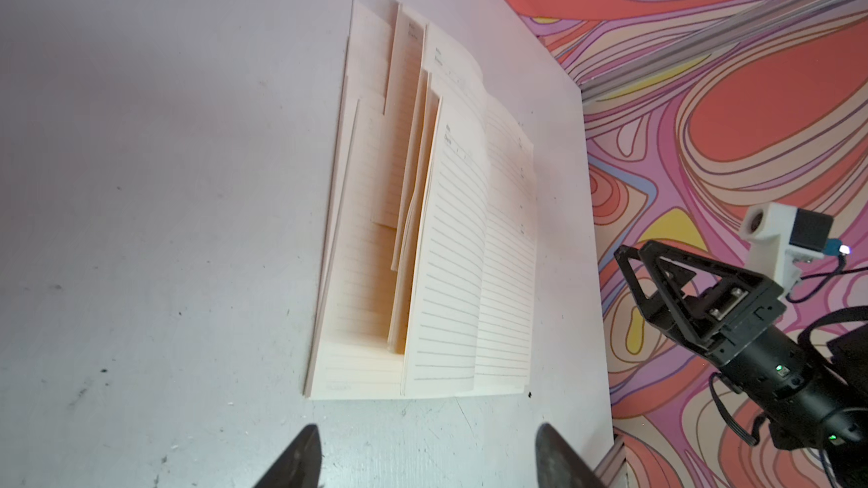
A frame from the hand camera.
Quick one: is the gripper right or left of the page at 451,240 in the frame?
Left

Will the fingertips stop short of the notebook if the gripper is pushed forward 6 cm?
Yes

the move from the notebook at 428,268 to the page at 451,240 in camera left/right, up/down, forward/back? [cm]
Right 1.8 cm / up 2.0 cm / forward 2.5 cm

